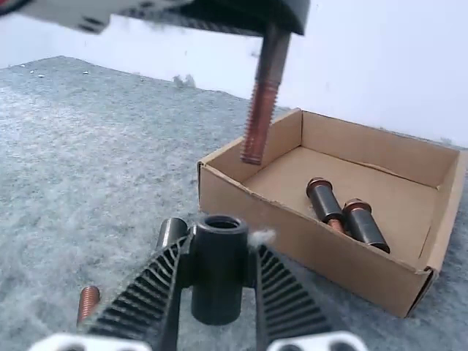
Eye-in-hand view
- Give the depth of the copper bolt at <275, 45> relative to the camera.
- 11.0 cm.
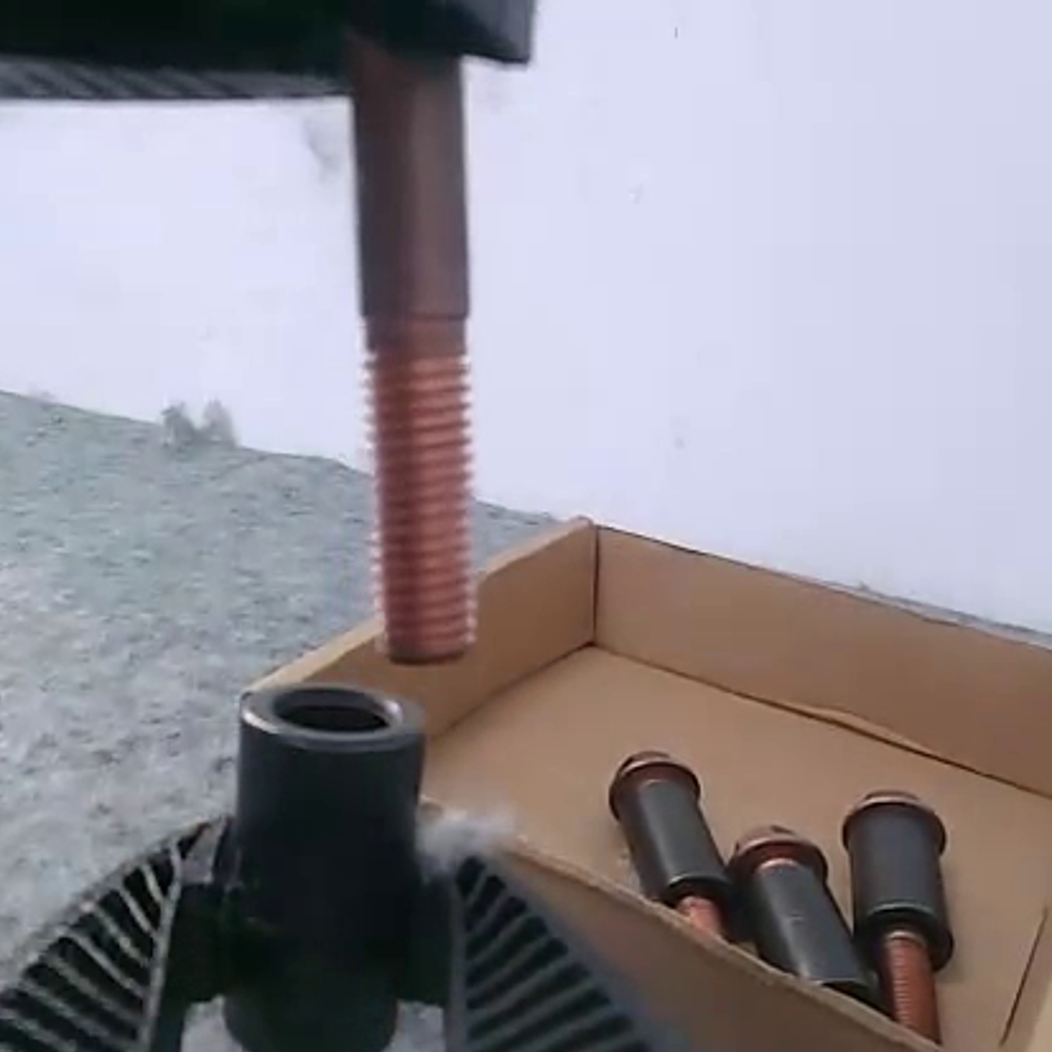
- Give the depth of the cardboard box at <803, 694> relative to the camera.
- 31.7 cm.
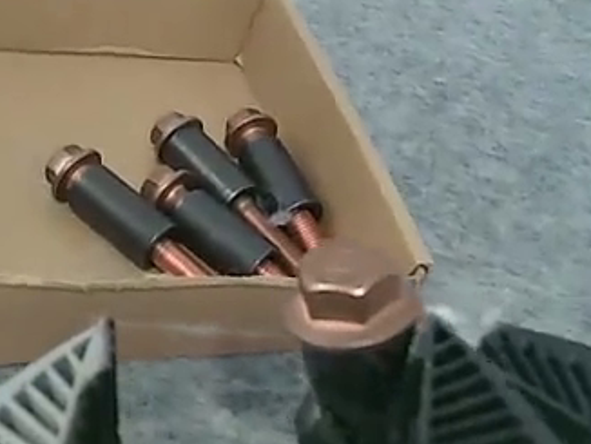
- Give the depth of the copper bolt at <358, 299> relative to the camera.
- 11.7 cm.
